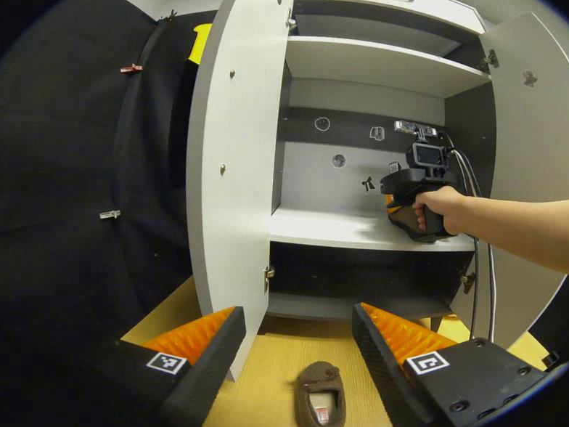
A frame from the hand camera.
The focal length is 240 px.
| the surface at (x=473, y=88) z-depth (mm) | 363 |
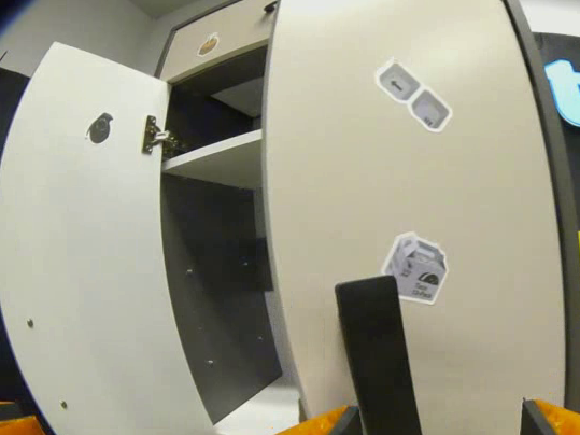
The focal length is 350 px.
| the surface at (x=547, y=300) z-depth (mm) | 237 |
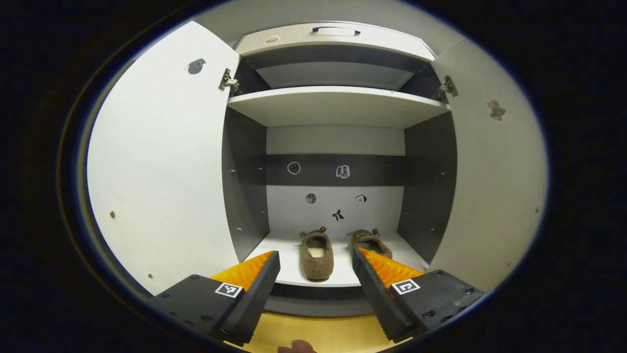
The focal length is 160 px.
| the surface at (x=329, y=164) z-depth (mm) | 519 |
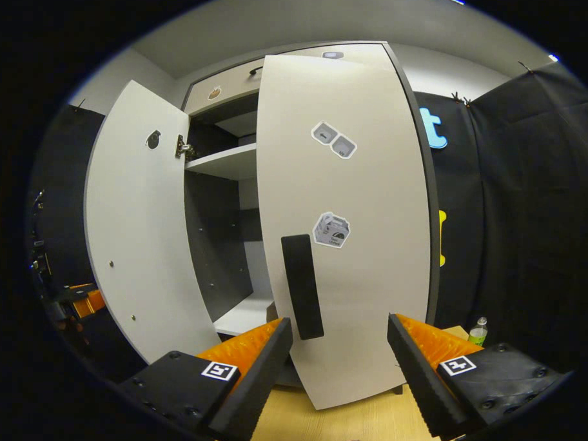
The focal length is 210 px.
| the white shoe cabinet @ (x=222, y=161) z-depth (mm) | 437 |
